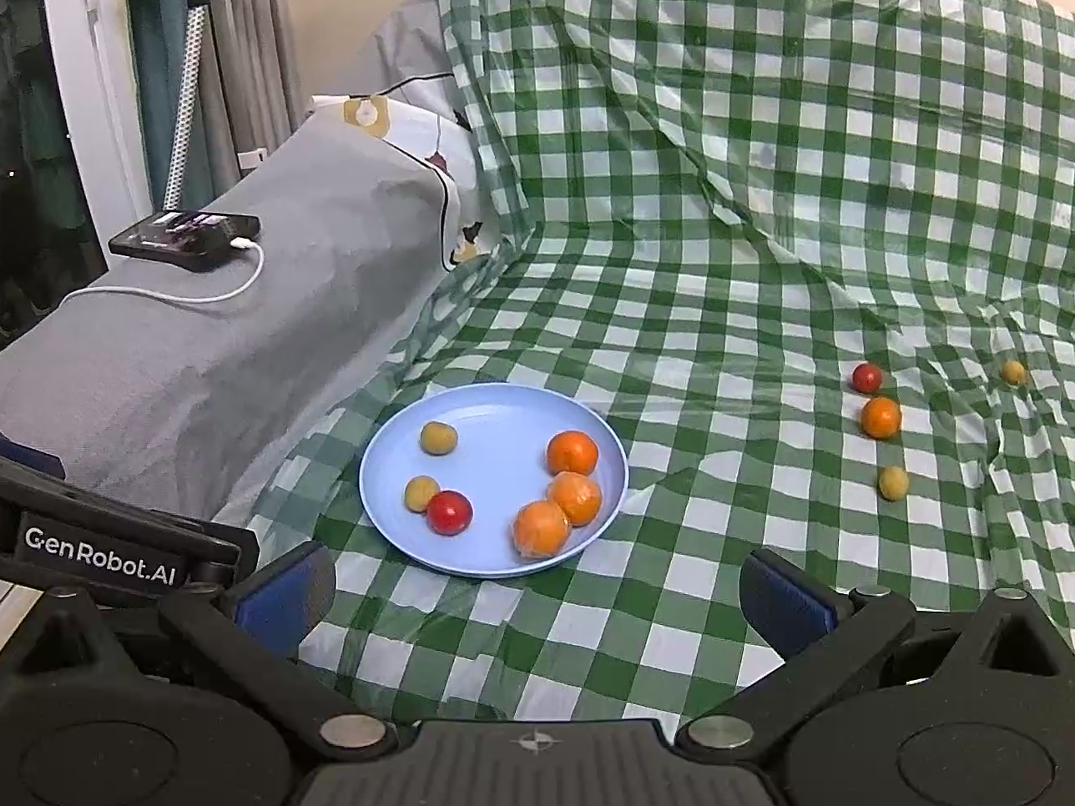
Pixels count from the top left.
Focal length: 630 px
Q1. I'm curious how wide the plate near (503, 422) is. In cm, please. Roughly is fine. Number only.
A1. 20

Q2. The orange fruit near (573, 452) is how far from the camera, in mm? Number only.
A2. 462

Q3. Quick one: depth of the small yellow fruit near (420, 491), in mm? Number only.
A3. 441

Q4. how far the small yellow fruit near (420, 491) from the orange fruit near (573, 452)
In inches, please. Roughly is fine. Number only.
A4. 5

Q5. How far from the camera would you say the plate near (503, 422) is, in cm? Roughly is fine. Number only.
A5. 52

